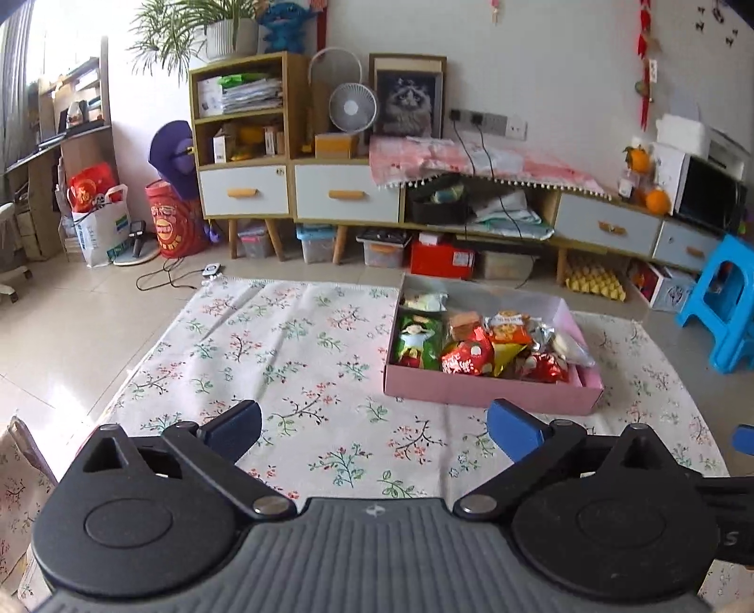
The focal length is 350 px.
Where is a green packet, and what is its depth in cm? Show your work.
Position in the image: (420, 335)
Endpoints: (397, 338), (441, 344)
Size in pixels = √((441 - 397)² + (344 - 338)²) = 44 px
Physical size ≈ 4.9 cm
Distance = focal length × physical size / size in pixels = 350 × 4.9 / 44 = 39.0 cm
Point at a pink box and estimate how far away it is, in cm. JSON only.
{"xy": [577, 396], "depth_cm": 32.8}
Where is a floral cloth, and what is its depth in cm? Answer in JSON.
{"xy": [305, 350], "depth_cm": 42.4}
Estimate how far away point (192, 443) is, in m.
0.079
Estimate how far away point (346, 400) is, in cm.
36.1
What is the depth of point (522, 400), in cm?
34.4
